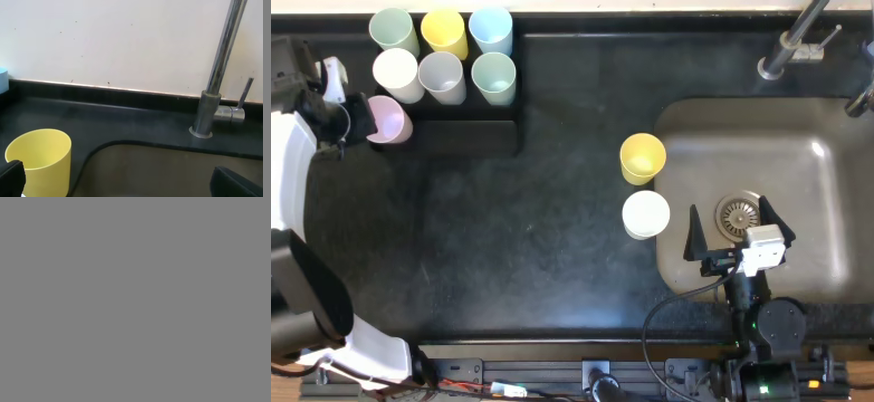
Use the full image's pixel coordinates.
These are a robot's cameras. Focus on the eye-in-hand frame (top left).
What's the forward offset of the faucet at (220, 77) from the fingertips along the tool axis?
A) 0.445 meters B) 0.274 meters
B) 0.274 meters

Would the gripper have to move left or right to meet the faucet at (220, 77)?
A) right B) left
A) right

